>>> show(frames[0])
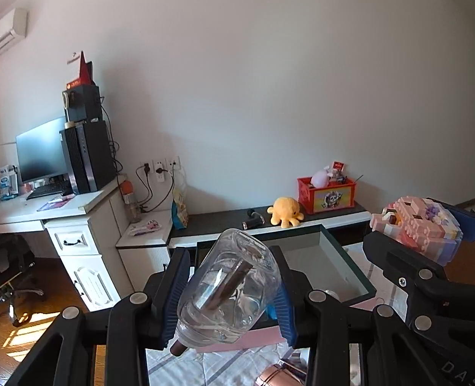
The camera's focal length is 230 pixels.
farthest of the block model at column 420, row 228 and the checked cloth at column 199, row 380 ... the checked cloth
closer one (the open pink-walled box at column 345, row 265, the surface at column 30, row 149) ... the open pink-walled box at column 345, row 265
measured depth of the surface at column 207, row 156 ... 55.0 inches
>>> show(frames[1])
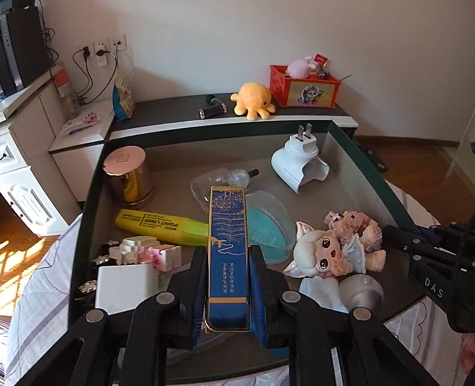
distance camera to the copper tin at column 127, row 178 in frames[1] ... 8.1 inches
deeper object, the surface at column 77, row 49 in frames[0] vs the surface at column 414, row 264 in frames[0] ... the surface at column 77, row 49 in frames[0]
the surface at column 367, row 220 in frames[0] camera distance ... 47.4 inches
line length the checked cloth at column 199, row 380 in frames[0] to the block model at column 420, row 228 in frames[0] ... 12.2 inches
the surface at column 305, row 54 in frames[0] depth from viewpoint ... 49.4 inches
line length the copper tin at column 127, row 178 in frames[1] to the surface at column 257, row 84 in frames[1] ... 35.1 inches
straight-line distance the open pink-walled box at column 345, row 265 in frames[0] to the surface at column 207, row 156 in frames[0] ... 44.7 inches
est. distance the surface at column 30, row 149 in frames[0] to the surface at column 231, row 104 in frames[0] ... 54.7 inches
